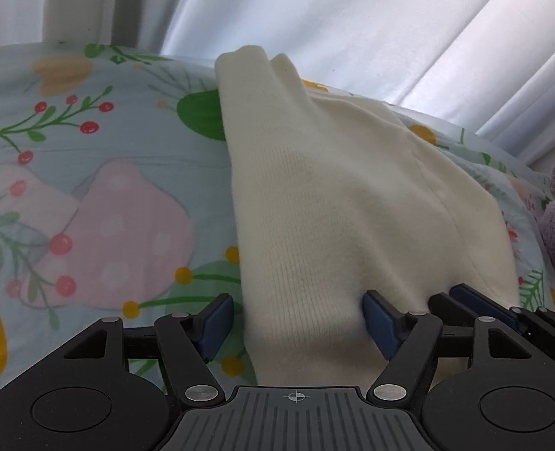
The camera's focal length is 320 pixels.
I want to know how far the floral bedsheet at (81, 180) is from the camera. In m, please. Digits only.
0.173

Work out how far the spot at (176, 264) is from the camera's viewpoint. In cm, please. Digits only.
17.1

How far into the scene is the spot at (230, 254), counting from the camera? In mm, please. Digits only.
187

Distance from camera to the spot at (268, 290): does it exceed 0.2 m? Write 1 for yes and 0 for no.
0

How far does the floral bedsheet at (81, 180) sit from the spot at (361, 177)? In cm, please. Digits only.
17.7

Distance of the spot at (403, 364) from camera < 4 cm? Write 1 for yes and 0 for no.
0

